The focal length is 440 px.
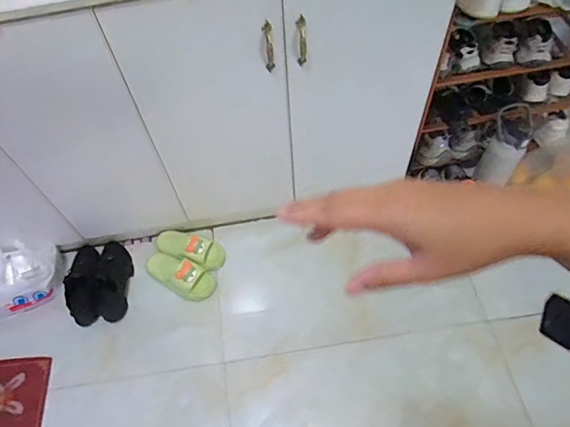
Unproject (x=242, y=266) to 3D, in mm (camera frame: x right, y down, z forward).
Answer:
(-148, 184, 1529)

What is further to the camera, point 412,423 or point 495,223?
point 412,423

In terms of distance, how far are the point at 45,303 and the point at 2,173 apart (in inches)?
17.80

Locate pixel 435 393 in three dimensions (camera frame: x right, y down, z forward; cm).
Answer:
(44.3, 53.4, 134.3)

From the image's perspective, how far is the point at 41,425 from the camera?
128.7 centimetres

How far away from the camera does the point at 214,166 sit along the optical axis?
4.070 feet

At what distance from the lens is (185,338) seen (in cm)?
141.8

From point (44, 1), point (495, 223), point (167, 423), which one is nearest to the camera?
point (495, 223)

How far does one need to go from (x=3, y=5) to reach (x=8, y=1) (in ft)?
0.041

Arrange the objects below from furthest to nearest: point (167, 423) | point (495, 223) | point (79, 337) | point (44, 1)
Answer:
point (79, 337), point (167, 423), point (44, 1), point (495, 223)

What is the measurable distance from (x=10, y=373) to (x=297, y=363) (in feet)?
3.057

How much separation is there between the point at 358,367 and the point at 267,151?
2.373ft

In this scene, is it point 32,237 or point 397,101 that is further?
point 32,237

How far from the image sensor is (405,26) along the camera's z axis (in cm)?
108.7

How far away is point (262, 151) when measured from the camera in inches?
47.98

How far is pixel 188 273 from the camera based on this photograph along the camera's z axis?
1452 mm

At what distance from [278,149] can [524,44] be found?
73.6 cm

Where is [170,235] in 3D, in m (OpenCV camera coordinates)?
(-0.403, 0.078, 1.532)

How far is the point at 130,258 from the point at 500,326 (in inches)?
50.51

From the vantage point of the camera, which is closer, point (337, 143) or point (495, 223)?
point (495, 223)

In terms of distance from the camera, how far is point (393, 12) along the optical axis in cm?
105.4

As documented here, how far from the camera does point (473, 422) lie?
130.1 centimetres

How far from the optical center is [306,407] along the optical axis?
51.91 inches
